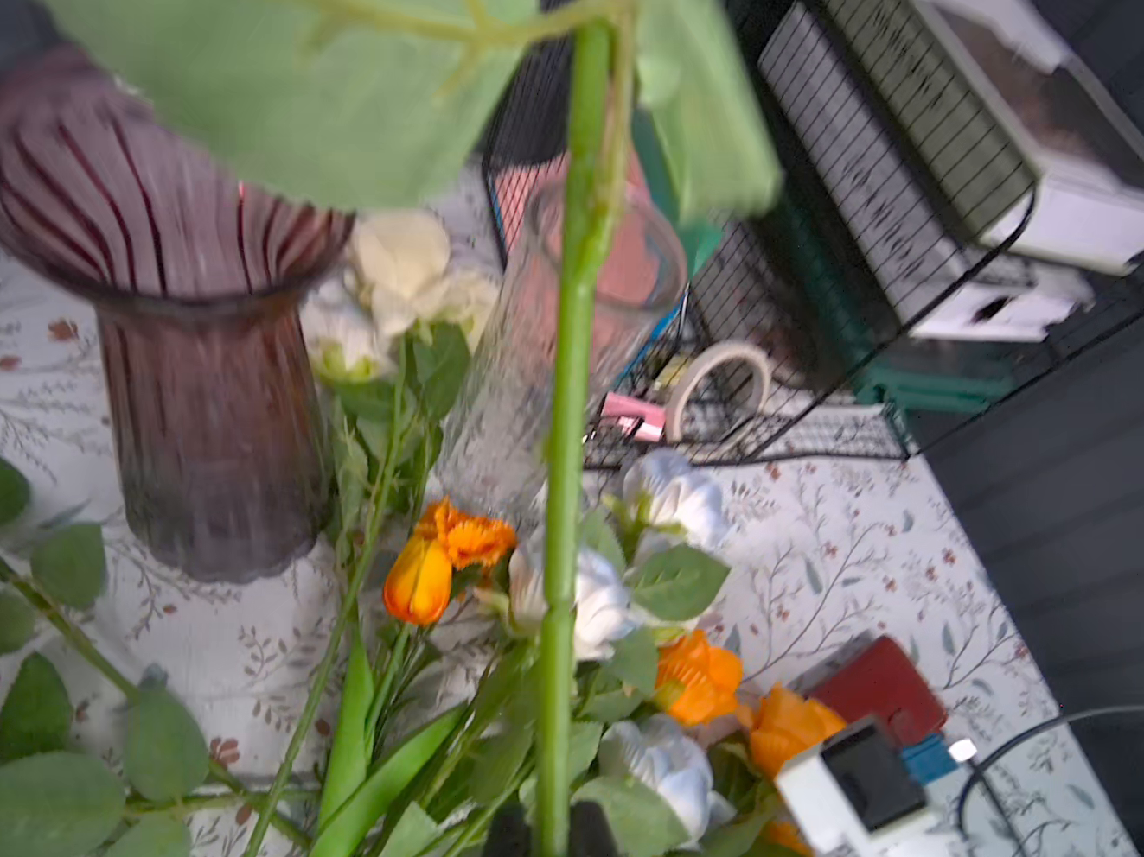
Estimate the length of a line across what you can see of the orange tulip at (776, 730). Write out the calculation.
Physical span: about 4.9 cm
Edge pixels: (750, 749), (817, 702)
Span in the image = sqrt((817 - 750)^2 + (749 - 702)^2) = 82 px
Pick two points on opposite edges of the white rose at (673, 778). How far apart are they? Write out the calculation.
Physical span: about 7.3 cm
Edge pixels: (613, 724), (721, 822)
Span in the image = sqrt((721 - 613)^2 + (822 - 724)^2) = 146 px
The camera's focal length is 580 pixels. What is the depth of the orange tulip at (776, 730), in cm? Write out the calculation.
Depth = focal length * physical span / span in the image = 580 * 4.9 / 82 = 34.7 cm
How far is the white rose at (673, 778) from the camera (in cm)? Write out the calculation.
Depth = focal length * physical span / span in the image = 580 * 7.3 / 146 = 29.0 cm
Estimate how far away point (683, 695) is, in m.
0.34
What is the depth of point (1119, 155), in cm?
36.9
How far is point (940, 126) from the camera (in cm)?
36.0
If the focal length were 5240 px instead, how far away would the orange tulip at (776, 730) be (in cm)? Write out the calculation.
Depth = focal length * physical span / span in the image = 5240 * 4.9 / 82 = 313.1 cm
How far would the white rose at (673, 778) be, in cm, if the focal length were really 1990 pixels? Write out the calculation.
Depth = focal length * physical span / span in the image = 1990 * 7.3 / 146 = 99.5 cm
